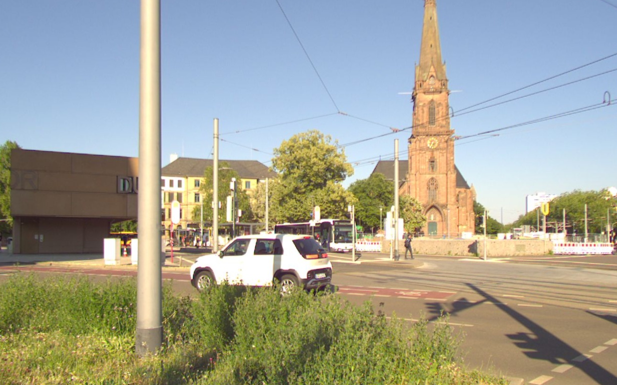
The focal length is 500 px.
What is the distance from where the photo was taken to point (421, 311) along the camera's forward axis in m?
10.2

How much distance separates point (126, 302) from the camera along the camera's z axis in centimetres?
693

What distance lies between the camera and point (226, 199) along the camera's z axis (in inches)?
1099

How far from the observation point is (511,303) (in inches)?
457

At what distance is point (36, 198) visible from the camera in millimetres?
35623

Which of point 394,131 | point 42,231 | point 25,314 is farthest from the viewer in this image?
point 42,231

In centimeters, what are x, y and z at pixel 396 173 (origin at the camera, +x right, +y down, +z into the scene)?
(520, -110, 3025)

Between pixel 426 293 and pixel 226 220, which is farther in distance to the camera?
pixel 226 220

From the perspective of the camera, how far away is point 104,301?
6804mm

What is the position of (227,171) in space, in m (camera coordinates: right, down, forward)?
(-4.11, -1.02, 25.11)

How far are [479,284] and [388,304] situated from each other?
6434 mm

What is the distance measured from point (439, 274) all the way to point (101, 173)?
89.6 ft

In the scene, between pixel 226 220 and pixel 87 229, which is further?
pixel 87 229

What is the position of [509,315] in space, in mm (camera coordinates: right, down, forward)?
(3866, 2330, 9719)

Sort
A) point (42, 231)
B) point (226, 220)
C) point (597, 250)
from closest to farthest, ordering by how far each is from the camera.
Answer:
point (226, 220) → point (42, 231) → point (597, 250)

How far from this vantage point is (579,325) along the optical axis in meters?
8.73

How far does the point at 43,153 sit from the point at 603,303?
1431 inches

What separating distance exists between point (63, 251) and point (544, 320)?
38.6 meters

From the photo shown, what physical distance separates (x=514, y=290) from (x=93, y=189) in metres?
32.2

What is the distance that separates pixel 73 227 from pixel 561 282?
1408 inches

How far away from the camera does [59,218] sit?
3668cm

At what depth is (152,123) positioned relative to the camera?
5763mm

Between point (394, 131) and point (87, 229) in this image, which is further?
point (87, 229)
